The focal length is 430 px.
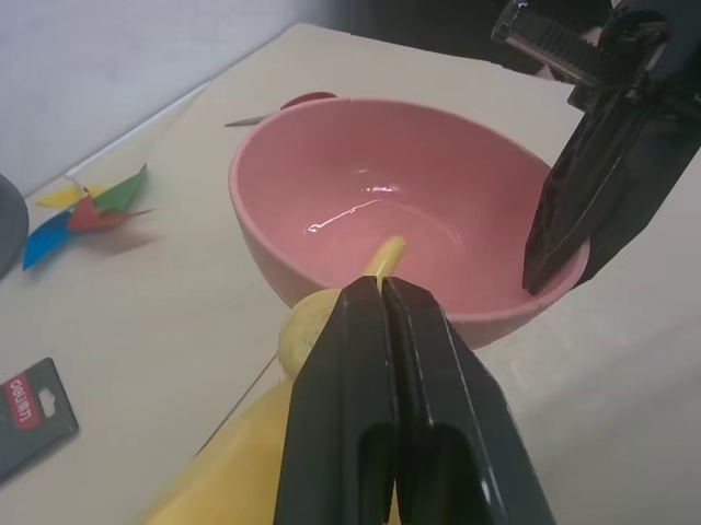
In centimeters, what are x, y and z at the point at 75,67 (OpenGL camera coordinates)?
(-31.9, 22.9, -49.3)

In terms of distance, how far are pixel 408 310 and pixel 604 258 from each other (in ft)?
0.367

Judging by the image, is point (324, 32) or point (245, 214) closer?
point (245, 214)

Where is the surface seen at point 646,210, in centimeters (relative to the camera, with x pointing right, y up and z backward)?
(9.9, 1.8, -14.2)

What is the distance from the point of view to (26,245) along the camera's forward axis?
40.3cm

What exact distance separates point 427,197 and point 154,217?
1.061ft

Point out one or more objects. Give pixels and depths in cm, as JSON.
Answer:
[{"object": "nozzle", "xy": [386, 257], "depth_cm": 13.6}, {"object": "coloured pinwheel", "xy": [88, 208], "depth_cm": 42.0}, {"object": "bowl", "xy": [329, 187], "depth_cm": 21.4}, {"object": "black card", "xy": [33, 410], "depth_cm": 30.4}]

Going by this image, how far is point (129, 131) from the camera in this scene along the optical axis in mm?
575

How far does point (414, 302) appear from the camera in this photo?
0.258 ft

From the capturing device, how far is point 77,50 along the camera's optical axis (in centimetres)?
49.0

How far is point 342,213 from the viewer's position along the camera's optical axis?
216mm

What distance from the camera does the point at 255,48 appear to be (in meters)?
0.698

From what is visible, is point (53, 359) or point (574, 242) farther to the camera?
point (53, 359)

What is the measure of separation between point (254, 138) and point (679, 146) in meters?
0.151

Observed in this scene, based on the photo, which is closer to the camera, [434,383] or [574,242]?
[434,383]

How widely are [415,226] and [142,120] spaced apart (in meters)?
0.519

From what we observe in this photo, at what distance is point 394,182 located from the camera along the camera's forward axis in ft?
0.739

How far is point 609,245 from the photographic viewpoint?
150 mm
